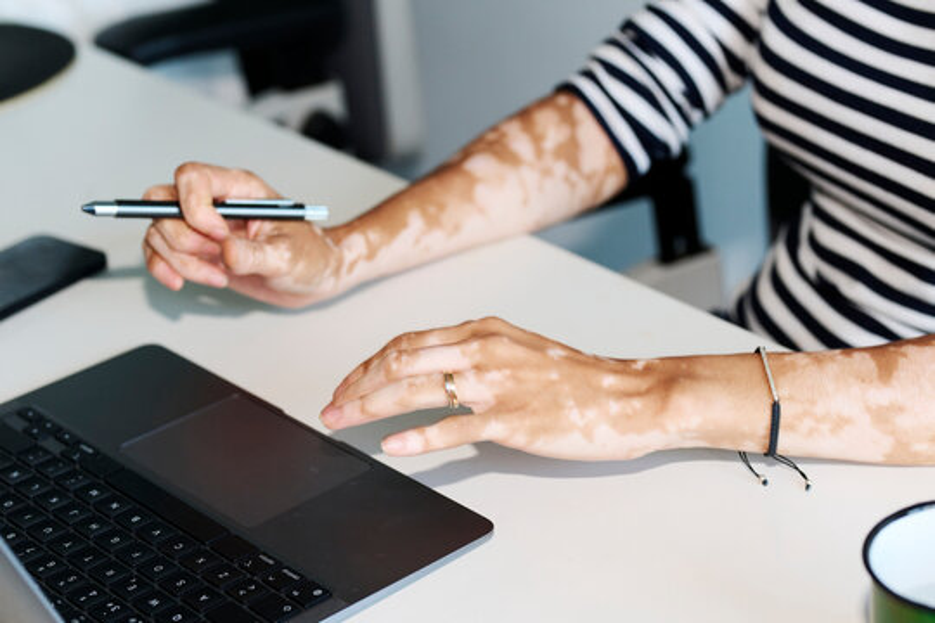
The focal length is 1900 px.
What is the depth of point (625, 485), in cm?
93.6
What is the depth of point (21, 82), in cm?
145.6
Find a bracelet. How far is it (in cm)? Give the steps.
Location: (773, 431)
Endpoints: (762, 346), (767, 483)
Span in pixels = sqrt((767 - 762)^2 + (483 - 346)^2) = 137 px
Real span: about 6.8 cm
Distance = focal length * real span / span in pixels = 1900 * 6.8 / 137 = 94.3 cm
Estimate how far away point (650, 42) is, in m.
1.226
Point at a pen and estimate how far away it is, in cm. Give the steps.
Location: (220, 205)
Endpoints: (82, 208), (326, 210)
Span in pixels = sqrt((326 - 82)^2 + (210 - 208)^2) = 244 px
Real span: about 13.8 cm
Distance = focal length * real span / span in pixels = 1900 * 13.8 / 244 = 107.5 cm
